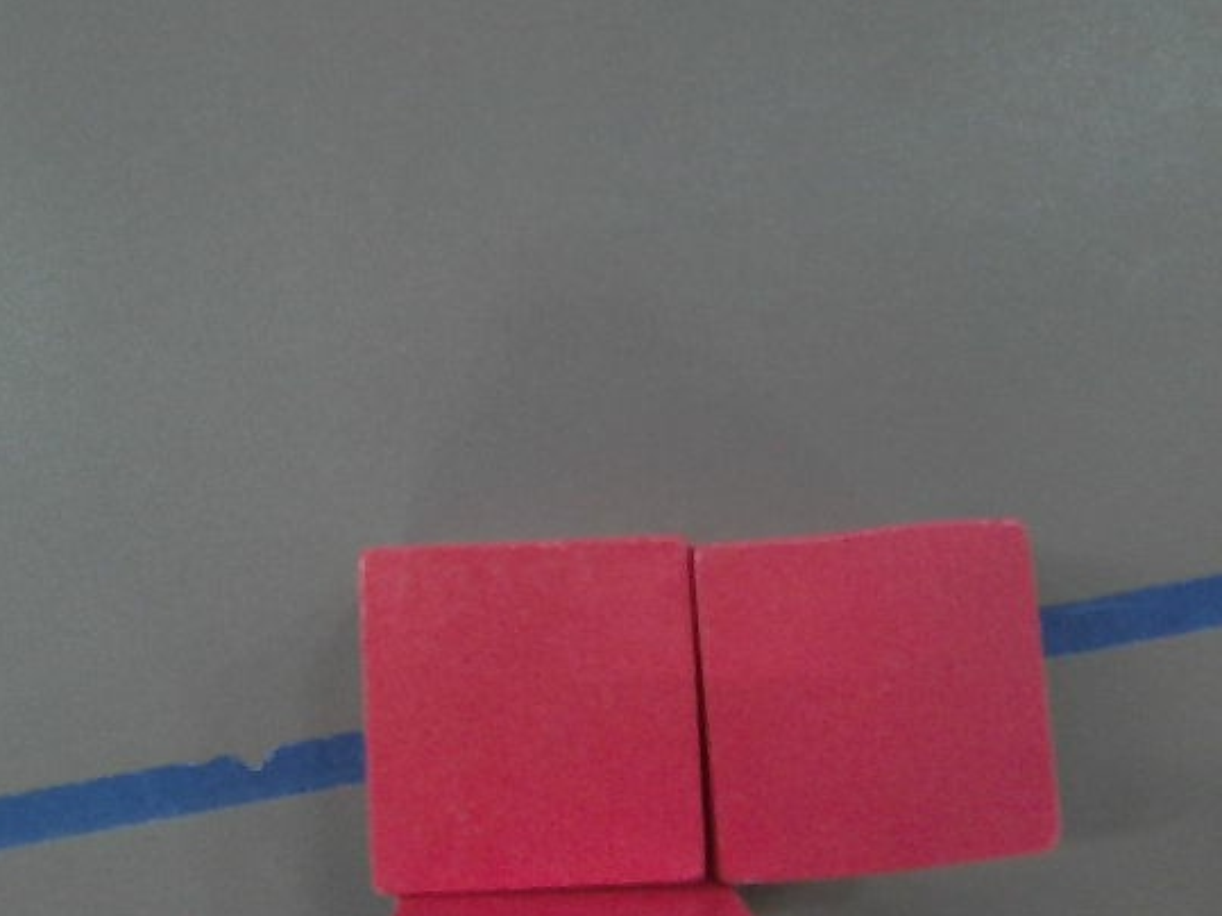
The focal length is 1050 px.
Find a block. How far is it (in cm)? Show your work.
Pixel: (533, 760)
Edge pixels: (525, 545), (539, 887)
Span in pixels = √((539 - 525)² + (887 - 545)²) = 342 px
Physical span ≈ 5.0 cm
Distance = focal length × physical span / span in pixels = 1050 × 5.0 / 342 = 15.4 cm
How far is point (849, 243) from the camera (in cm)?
20.8
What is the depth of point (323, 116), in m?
0.21
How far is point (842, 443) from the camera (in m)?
0.21
